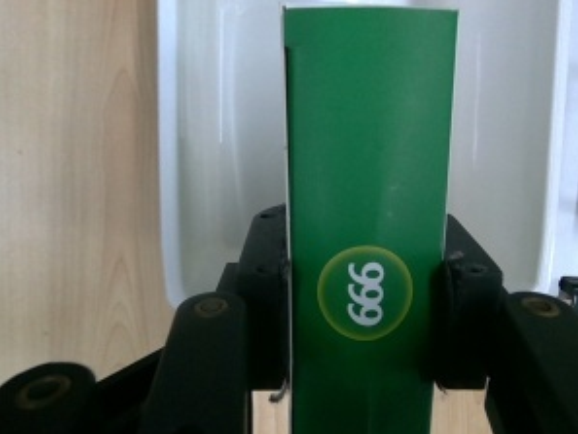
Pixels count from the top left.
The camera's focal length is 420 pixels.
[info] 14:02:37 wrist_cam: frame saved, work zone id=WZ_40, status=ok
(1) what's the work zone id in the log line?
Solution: the work zone id is WZ_40.
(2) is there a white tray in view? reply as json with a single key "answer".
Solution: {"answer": "yes"}
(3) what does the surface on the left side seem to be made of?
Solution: light wood or wood-look laminate
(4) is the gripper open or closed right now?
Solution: it's partly open, with its fingers closed around something they're holding.
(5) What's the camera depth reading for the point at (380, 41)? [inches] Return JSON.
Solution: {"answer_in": 2.8}
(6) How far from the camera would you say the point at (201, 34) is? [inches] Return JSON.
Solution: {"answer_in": 11.2}
